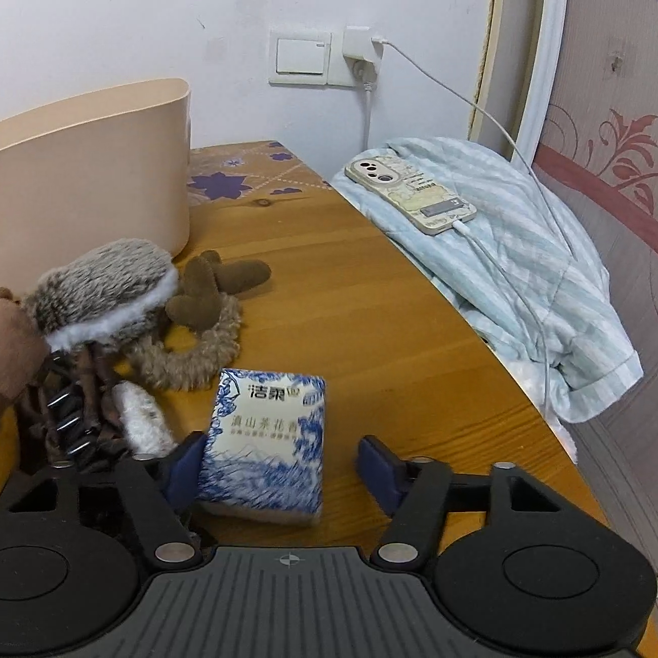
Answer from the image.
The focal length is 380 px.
Q1. How wide is the blue-patterned tissue pack where the fingers would close on it?
[A] 4 centimeters [B] 8 centimeters
A1. [A]

Q2. Give me the depth of the blue-patterned tissue pack.
[A] 42 centimeters [B] 23 centimeters [C] 79 centimeters [D] 12 centimeters
A2. [D]

Q3. Report the depth value at the grey hedgehog plush at (109,298).
[A] 16 centimeters [B] 25 centimeters
A3. [A]

Q4. Distance of the phone from the lens?
[A] 36 centimeters [B] 74 centimeters [C] 18 centimeters
A4. [A]

